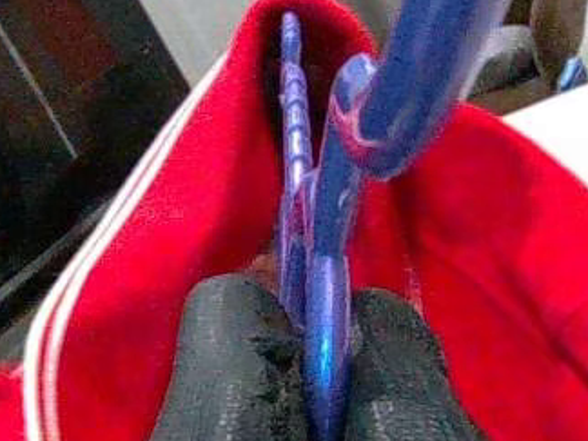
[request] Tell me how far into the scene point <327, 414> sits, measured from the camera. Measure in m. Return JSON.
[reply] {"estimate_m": 0.068}
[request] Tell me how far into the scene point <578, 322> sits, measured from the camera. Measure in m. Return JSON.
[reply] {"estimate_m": 0.220}
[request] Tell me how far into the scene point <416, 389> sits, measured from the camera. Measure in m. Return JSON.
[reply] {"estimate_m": 0.067}
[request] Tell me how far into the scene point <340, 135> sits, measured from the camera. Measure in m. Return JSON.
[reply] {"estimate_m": 0.062}
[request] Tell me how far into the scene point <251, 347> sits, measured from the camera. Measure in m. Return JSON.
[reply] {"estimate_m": 0.069}
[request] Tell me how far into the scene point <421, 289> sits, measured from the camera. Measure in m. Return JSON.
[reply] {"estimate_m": 0.251}
